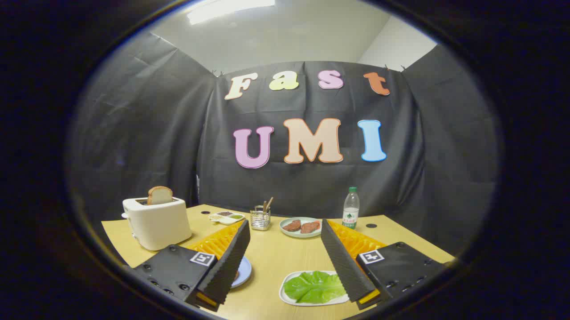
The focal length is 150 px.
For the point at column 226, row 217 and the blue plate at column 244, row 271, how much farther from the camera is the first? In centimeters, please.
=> 44
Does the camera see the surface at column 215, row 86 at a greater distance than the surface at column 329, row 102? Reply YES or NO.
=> YES
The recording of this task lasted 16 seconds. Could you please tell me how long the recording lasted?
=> 16 seconds
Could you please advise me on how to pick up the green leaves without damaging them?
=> Grip them lightly, without squeezing.
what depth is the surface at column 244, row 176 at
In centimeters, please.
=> 104
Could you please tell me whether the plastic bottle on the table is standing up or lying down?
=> The bottle is standing upright.
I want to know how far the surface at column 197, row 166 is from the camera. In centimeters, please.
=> 105
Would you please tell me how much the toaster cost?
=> I'm sorry, but I can't tell the toaster's price from a photo.
